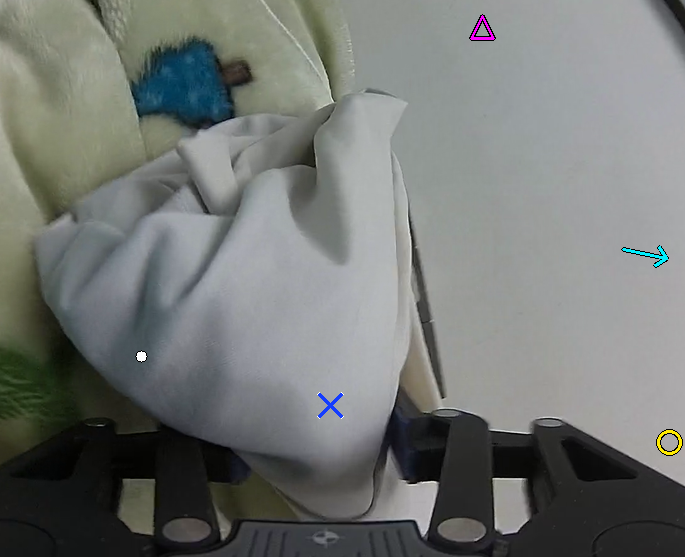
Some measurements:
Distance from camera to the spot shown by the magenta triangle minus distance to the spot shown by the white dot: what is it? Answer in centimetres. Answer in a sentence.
From the viewpoint, the spot shown by the magenta triangle is farther than the spot shown by the white dot by approximately 52.5 cm.
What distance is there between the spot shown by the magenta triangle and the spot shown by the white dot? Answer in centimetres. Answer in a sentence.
distance from the spot shown by the magenta triangle to the spot shown by the white dot is roughly 70.0 cm
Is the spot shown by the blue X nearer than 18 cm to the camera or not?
yes
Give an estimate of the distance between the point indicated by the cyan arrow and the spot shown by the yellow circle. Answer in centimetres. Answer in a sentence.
In the real scene, the point indicated by the cyan arrow and the spot shown by the yellow circle are separated by 22.4 cm, point to point.
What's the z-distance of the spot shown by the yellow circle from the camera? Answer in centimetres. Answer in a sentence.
From the viewpoint of this photo, the spot shown by the yellow circle is 43.2 cm away.
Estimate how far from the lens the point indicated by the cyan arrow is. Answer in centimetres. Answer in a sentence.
The camera depth at the point indicated by the cyan arrow is 48.3 cm.
